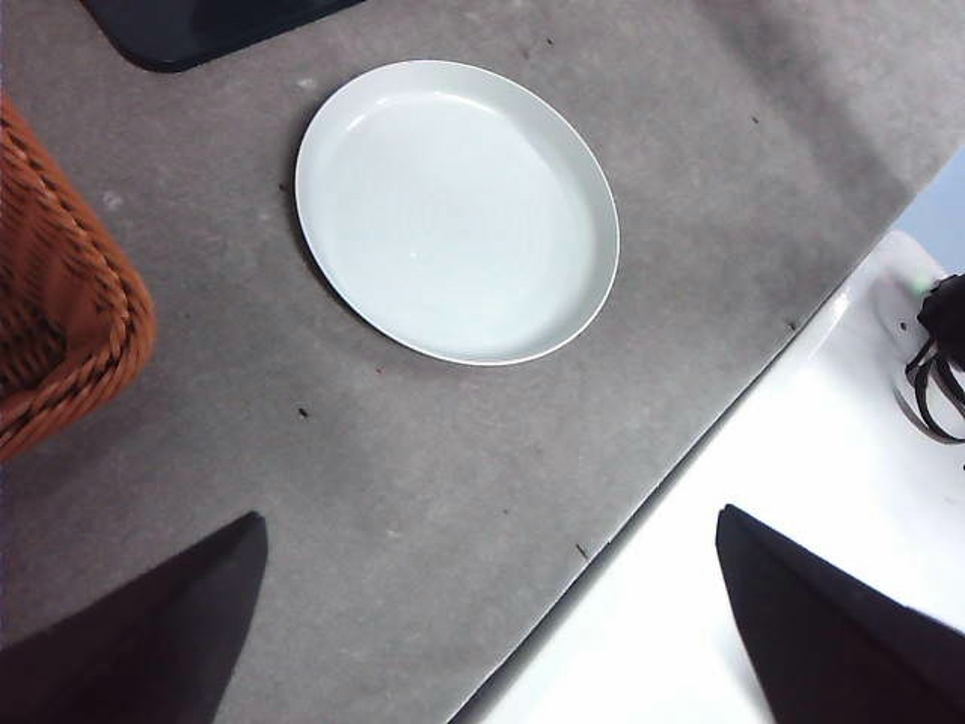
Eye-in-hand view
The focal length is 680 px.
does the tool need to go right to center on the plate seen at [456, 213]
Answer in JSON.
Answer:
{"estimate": false}
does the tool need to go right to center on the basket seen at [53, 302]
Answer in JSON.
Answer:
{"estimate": false}
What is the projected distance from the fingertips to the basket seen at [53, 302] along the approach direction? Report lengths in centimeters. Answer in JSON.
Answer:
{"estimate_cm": 17.2}
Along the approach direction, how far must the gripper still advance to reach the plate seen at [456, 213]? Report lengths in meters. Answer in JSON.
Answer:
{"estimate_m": 0.295}
